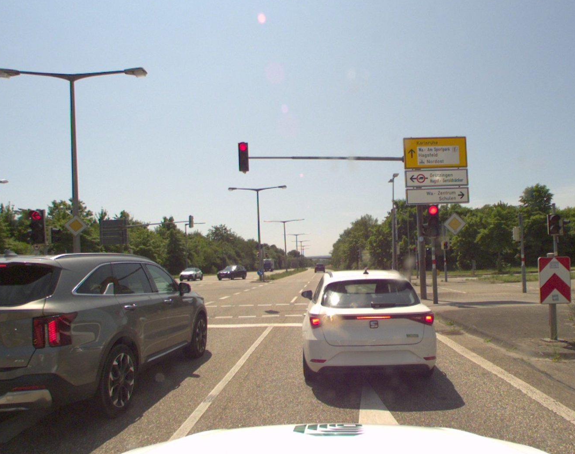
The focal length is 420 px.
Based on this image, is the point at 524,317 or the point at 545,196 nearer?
the point at 524,317

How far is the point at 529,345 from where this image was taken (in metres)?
6.34

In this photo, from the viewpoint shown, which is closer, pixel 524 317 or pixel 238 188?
pixel 524 317

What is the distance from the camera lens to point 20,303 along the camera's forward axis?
3735 mm

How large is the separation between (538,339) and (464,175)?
37.2ft

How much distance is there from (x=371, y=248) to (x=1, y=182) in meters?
46.5

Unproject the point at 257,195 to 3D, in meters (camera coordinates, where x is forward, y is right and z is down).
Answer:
(41.54, -2.64, -2.86)

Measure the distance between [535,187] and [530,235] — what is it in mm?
6355

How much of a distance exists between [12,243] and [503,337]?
59.1 meters

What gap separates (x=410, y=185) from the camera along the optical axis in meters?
16.8

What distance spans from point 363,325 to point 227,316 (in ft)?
28.0

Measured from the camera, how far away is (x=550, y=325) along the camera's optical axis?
8.00m

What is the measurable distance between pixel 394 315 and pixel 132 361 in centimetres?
296

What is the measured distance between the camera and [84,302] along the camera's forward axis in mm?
4155

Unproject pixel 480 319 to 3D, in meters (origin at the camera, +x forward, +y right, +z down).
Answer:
(9.37, 4.54, 2.15)

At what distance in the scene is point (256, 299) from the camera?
1935cm

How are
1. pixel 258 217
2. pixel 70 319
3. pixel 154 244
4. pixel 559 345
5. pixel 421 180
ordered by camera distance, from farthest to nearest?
pixel 154 244, pixel 258 217, pixel 421 180, pixel 559 345, pixel 70 319

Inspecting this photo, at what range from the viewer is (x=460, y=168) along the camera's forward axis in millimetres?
16874

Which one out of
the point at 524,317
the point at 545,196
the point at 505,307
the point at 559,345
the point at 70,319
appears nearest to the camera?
the point at 70,319

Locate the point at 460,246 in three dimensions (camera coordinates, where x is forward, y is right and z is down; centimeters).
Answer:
(5413, 2306, 260)

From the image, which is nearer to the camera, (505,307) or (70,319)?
(70,319)

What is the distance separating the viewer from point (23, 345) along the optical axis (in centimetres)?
370

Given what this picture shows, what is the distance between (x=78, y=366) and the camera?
378 cm
